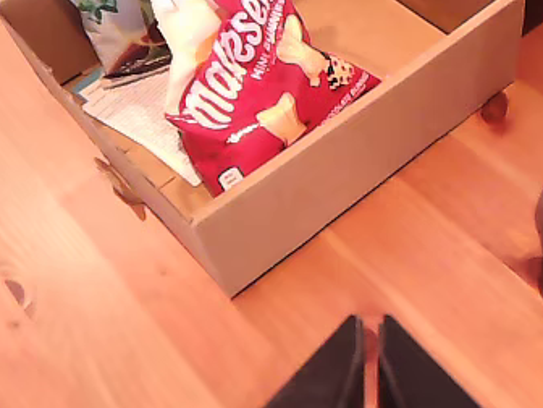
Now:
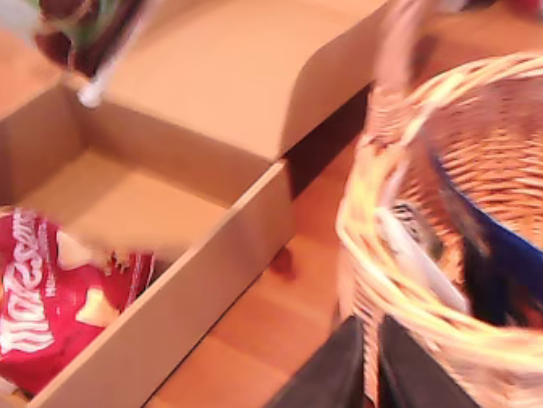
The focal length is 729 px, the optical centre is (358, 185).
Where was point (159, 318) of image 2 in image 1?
[346, 147]
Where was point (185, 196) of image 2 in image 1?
[397, 9]
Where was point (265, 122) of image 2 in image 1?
out of view
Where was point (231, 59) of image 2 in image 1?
out of view
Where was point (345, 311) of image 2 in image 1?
out of view
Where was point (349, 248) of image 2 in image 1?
out of view
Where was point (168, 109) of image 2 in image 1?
out of view
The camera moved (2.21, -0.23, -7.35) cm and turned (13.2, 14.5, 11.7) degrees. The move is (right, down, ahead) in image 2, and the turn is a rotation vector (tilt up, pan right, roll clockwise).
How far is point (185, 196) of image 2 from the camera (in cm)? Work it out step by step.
In image 1: (397, 9)
Lens distortion: small
Without the rotation = (397, 9) rotated by (-13.2, -14.5, -11.7) degrees = (193, 193)
Parallax in x = 193 − 185 = 8 px, too small to triangulate
Estimated depth ≈ 53.6 cm
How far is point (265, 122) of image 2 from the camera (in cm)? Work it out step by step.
In image 1: out of view, so can't triangulate
Estimated depth ≈ 49.5 cm
